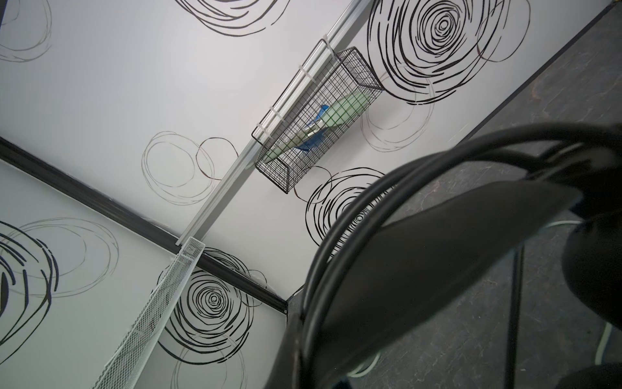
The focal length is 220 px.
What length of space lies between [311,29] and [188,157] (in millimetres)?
436

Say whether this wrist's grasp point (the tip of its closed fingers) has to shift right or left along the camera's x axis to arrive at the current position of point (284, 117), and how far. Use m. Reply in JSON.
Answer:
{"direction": "left", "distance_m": 0.058}

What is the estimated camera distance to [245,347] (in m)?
0.644

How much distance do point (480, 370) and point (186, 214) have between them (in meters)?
0.753

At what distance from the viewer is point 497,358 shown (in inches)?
12.00

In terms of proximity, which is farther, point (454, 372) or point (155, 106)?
point (155, 106)

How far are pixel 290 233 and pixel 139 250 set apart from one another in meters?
0.438

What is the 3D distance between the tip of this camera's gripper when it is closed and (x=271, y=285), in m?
0.797

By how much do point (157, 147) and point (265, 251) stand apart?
436mm

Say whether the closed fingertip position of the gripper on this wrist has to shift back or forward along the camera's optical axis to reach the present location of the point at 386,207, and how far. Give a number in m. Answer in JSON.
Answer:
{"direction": "back", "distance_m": 0.023}

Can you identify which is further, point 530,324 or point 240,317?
point 240,317

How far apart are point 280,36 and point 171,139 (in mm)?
368

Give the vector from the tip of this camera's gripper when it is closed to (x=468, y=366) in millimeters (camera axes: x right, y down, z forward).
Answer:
(240, 184, 229)

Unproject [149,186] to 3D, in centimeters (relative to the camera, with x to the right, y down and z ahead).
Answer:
(-46.1, -3.1, 62.9)

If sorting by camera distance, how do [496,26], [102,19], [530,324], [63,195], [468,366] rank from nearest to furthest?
1. [530,324]
2. [468,366]
3. [102,19]
4. [496,26]
5. [63,195]

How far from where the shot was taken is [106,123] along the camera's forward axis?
0.546 m

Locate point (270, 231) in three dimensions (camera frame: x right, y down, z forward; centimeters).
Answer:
(-13.1, 10.8, 73.2)

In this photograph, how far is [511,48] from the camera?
52.4 cm

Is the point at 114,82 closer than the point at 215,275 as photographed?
Yes

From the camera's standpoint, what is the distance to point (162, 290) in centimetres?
53.5

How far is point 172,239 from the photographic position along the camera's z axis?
0.680 meters

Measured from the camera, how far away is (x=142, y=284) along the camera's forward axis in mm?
565

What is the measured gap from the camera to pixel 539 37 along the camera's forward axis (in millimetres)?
515

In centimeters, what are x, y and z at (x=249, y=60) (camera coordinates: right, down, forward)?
(-13.7, -29.9, 50.4)

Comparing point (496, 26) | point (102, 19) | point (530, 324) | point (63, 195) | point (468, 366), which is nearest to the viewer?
point (530, 324)

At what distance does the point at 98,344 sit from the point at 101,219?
12.39 inches

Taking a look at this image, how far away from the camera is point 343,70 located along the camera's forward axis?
50.2 cm
